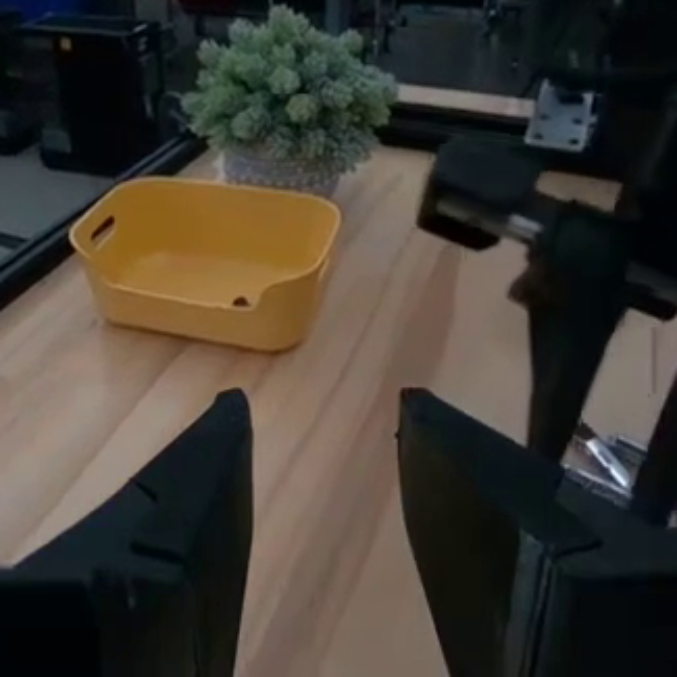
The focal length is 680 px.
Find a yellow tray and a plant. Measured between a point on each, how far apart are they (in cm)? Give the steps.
Yellow tray: at (203, 253), depth ≈ 47.8 cm
Plant: at (292, 101), depth ≈ 45.4 cm
Gap in the image plane ≈ 11.8 cm
Depth gap = 47.8 - 45.4 = 2.4 cm
Total distance = sqrt(gap in the image plane^2 + depth gap^2) = sqrt(11.8^2 + 2.4^2) = 12.0 cm
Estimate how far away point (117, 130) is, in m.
2.477
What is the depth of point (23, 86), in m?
2.642
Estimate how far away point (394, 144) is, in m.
0.653
